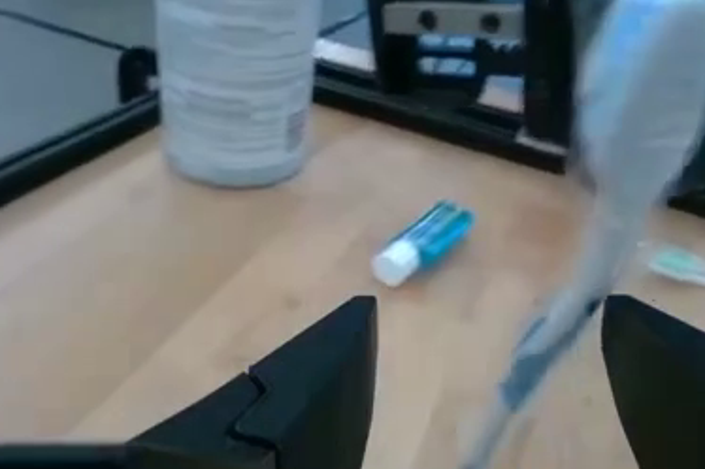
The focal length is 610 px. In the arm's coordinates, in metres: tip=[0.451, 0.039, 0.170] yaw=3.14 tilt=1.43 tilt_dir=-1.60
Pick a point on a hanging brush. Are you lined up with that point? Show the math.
Hanging brush: pixel (615, 187)
Where the gripper would land, going straight down: below the picture
Error right in the picture ~ 0.014 m
Error up in the picture ~ -0.002 m
Picture right, in the arm's axes = (cos(yaw), sin(yaw)) = (cos(3.14), sin(3.14)) = (-1.000, 0.002)
Picture up, in the arm's axes = (-sin(yaw), cos(yaw)) = (-0.002, -1.000)
Move = error right * picture right + error up * picture up = 0.014 * (-1.000, 0.002) + (-0.002) * (-0.002, -1.000) = (-0.014, 0.002) m
Target = tip + move = (0.451, 0.039) + (-0.014, 0.002) = (0.437, 0.041) m
Distance to move = sqrt((-0.014)**2 + 0.002**2) = 0.014 m
Lined up (within 0.02 m)? 0.014 < 0.02, so yes
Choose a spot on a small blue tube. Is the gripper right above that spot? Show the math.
Small blue tube: pixel (425, 238)
Where the gripper would land, going straight down: below the picture
Error right in the picture ~ 0.008 m
Error up in the picture ~ 0.250 m
Picture right, in the arm's axes = (cos(yaw), sin(yaw)) = (cos(3.14), sin(3.14)) = (-1.000, 0.002)
Picture up, in the arm's axes = (-sin(yaw), cos(yaw)) = (-0.002, -1.000)
Move = error right * picture right + error up * picture up = 0.008 * (-1.000, 0.002) + 0.250 * (-0.002, -1.000) = (-0.009, -0.250) m
Target = tip + move = (0.451, 0.039) + (-0.009, -0.250) = (0.442, -0.211) m
Distance to move = sqrt((-0.009)**2 + (-0.250)**2) = 0.250 m
Lined up (within 0.02 m)? 0.250 >= 0.02, so no
